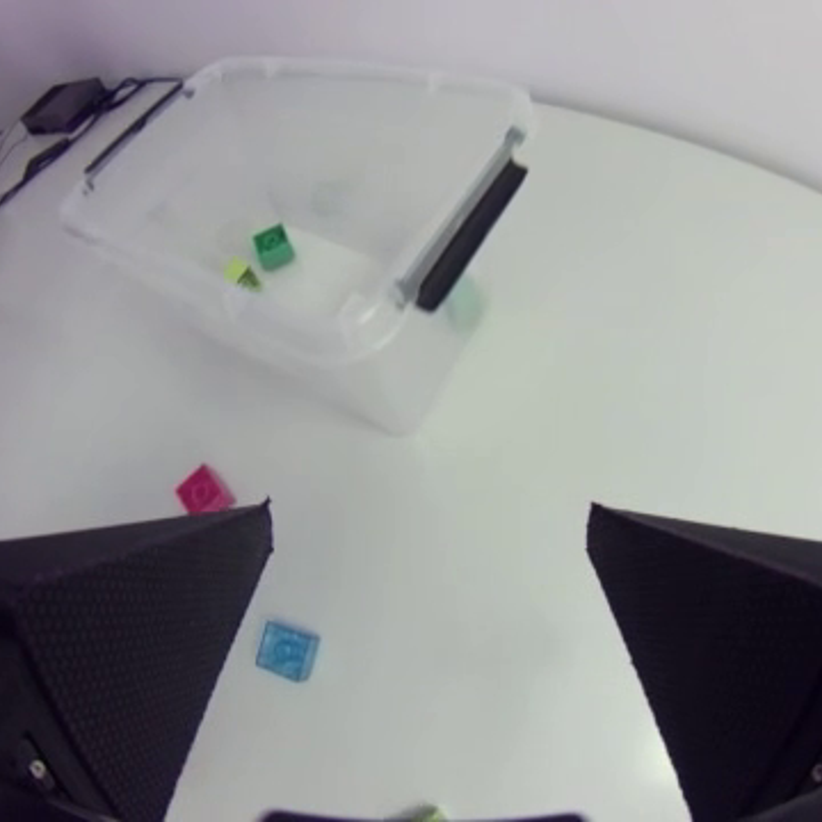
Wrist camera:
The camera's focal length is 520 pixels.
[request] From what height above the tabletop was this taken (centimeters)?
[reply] ~33.5 centimetres
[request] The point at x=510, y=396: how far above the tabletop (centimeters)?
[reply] ~0.0 centimetres
